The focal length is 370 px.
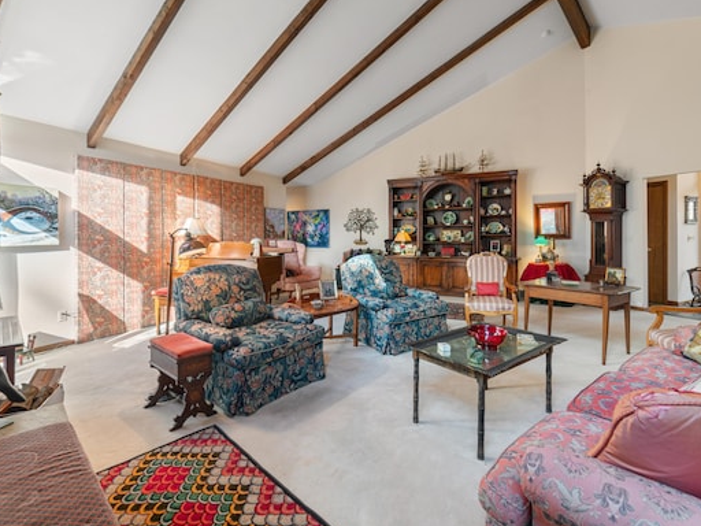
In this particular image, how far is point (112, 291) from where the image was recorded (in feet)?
16.2

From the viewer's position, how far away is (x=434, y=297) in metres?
4.38

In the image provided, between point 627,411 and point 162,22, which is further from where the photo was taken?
point 162,22

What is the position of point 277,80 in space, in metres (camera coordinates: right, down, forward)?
(-0.98, -2.45, 5.00)

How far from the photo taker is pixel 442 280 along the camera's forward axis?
23.5 ft

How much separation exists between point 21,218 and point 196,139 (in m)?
2.36

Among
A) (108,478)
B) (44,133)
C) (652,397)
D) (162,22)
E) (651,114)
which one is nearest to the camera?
(652,397)

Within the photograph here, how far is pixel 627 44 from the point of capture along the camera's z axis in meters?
5.50

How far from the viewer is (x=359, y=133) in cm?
723

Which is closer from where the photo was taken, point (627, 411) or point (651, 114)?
point (627, 411)

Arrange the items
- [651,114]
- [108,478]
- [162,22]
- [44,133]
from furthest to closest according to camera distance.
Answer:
[651,114]
[44,133]
[162,22]
[108,478]

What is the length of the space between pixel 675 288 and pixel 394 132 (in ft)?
18.8

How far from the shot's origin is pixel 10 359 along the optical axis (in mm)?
2432

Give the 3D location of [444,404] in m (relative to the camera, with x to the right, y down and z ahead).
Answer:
(0.69, 1.04, 2.73)

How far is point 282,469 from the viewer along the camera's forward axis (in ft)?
6.63

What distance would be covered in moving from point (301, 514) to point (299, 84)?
511 cm

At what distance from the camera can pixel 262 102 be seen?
5.33 meters

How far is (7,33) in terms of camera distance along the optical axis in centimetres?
320

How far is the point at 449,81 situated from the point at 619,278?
436 centimetres

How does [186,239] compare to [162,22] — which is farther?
[186,239]

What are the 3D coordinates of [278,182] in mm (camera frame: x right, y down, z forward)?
(-1547, -1726, 8023)

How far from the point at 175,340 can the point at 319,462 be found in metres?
1.35

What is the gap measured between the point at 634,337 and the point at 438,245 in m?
3.80
